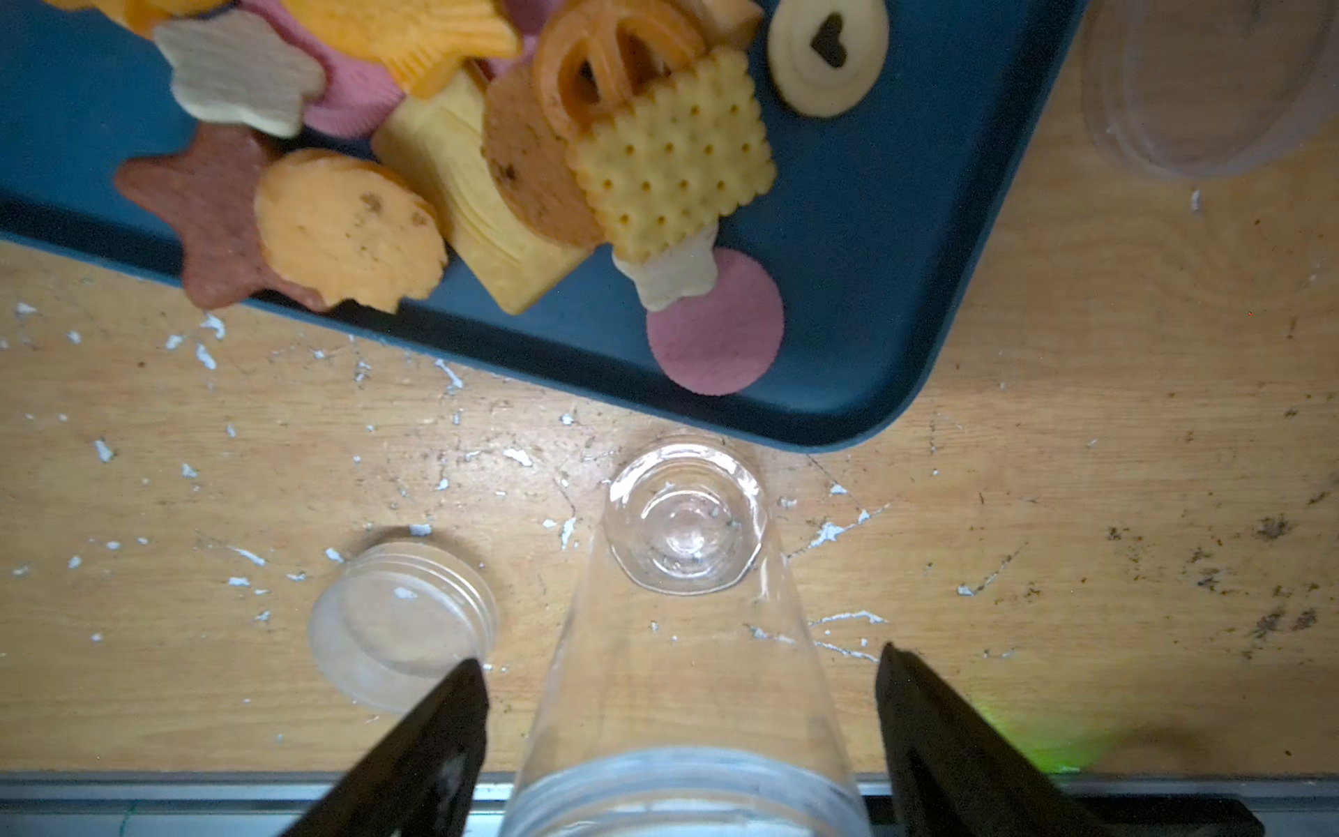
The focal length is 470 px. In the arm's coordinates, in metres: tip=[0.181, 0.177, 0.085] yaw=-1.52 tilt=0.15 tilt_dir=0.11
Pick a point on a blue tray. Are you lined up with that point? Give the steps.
Blue tray: pixel (867, 231)
Going straight down, the gripper lands at: (682, 494)
Error right in the image ≈ 0.054 m
Error up in the image ≈ 0.083 m
Image right, in the arm's axes = (cos(yaw), sin(yaw)) = (cos(-1.52), sin(-1.52)) = (0.051, -0.999)
Image up, in the arm's axes = (-sin(yaw), cos(yaw)) = (0.999, 0.051)
Move = error right × image right + error up × image up = 0.054 × (0.051, -0.999) + 0.083 × (0.999, 0.051) = (0.086, -0.050) m
Target = tip + move = (0.181, 0.177) + (0.086, -0.050) = (0.267, 0.127) m
Distance to move = √(0.086² + (-0.050)²) = 0.099 m
Lined up (within 0.02 m)? 0.099 ≥ 0.02, so no
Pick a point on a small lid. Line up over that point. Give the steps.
Small lid: pixel (406, 617)
Going straight down, the gripper lands at: (682, 494)
Error right in the image ≈ -0.111 m
Error up in the image ≈ -0.053 m
Image right, in the arm's axes = (cos(yaw), sin(yaw)) = (cos(-1.52), sin(-1.52)) = (0.051, -0.999)
Image up, in the arm's axes = (-sin(yaw), cos(yaw)) = (0.999, 0.051)
Move = error right × image right + error up × image up = -0.111 × (0.051, -0.999) + (-0.053) × (0.999, 0.051) = (-0.059, 0.108) m
Target = tip + move = (0.181, 0.177) + (-0.059, 0.108) = (0.122, 0.285) m
Distance to move = √((-0.059)² + 0.108²) = 0.123 m
Already lined up (within 0.02 m)? 0.123 ≥ 0.02, so no
